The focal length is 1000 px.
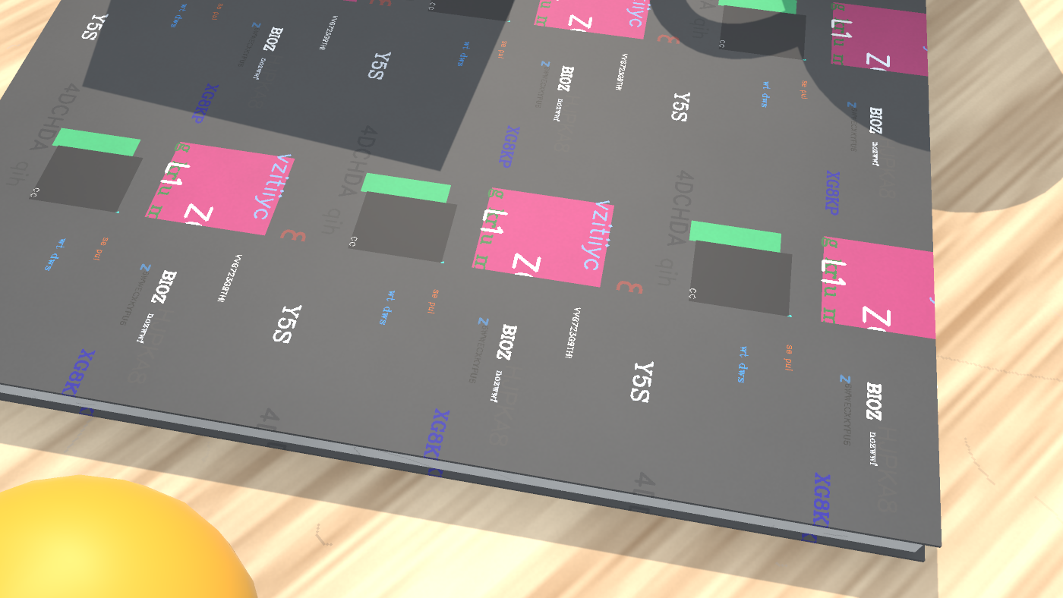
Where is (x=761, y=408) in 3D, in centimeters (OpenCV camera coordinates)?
(4.9, 2.4, 21.4)

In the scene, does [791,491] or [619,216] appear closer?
[791,491]

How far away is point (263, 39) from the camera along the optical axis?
0.890 feet

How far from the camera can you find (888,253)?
235 mm

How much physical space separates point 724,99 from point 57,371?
0.174 metres

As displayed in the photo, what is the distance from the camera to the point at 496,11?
0.908 ft

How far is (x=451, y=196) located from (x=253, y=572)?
0.320 feet

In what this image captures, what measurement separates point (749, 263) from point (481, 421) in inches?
2.89

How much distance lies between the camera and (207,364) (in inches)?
8.66

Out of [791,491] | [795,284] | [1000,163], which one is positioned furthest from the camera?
[1000,163]

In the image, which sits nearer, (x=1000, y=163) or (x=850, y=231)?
(x=850, y=231)

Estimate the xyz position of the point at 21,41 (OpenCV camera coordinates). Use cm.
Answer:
(-14.6, -7.4, 28.6)

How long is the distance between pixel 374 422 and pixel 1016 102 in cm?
19.5

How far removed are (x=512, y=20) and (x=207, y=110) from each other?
0.085 m

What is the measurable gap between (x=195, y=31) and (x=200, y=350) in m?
0.101

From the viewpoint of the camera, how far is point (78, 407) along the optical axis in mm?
225

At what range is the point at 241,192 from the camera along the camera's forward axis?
245 millimetres

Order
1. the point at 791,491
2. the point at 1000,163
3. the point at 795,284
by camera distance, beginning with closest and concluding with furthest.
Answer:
the point at 791,491
the point at 795,284
the point at 1000,163

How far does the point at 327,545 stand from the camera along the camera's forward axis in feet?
0.689

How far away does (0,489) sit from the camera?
217 millimetres

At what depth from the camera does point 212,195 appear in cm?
24.4

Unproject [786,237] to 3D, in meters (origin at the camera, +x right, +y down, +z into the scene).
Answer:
(0.061, -0.015, 0.237)
